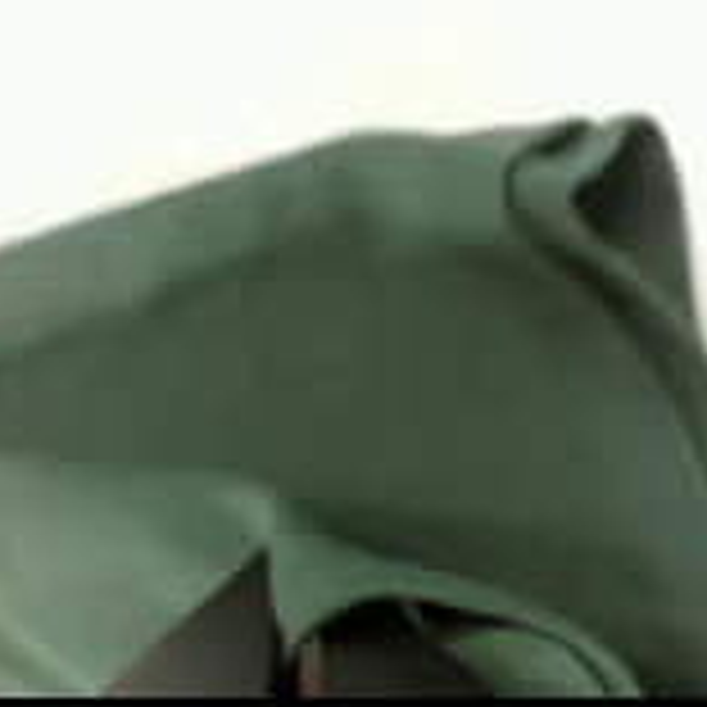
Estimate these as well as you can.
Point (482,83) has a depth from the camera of 7.7 in.
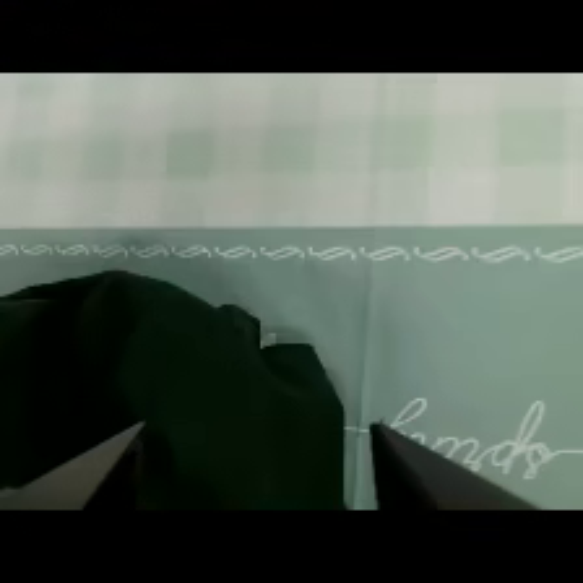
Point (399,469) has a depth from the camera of 6.6 in.
